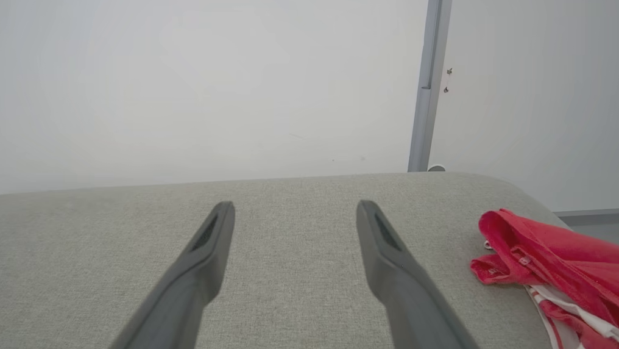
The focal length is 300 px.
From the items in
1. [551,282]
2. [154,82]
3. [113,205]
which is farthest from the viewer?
[154,82]

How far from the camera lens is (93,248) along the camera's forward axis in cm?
34.2

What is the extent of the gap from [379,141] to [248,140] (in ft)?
0.944

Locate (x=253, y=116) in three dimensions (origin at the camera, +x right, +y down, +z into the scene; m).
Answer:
(-0.120, -0.122, 0.626)

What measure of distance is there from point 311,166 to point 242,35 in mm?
314

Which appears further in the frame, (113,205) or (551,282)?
(113,205)

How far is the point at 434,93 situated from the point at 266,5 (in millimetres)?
372

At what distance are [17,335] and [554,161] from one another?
97.2 centimetres

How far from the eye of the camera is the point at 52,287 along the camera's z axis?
294mm

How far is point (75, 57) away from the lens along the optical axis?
0.536 meters

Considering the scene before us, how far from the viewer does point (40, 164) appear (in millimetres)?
640

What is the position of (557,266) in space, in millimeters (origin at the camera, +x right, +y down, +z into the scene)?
(202, 75, 257)

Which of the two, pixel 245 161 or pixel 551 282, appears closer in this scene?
pixel 551 282

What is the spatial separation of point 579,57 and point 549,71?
0.064 meters

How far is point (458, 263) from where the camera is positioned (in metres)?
0.312

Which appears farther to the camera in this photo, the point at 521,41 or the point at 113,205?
the point at 521,41

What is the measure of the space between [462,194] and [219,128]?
0.470 meters

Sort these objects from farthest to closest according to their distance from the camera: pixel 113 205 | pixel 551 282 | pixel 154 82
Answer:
pixel 154 82 → pixel 113 205 → pixel 551 282

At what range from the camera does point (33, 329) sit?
256 mm

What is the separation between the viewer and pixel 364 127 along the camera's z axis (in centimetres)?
65.4

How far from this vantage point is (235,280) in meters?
0.296

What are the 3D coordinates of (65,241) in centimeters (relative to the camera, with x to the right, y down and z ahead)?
(-30.6, 8.5, 35.6)

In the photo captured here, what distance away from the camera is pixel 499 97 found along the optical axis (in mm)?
639
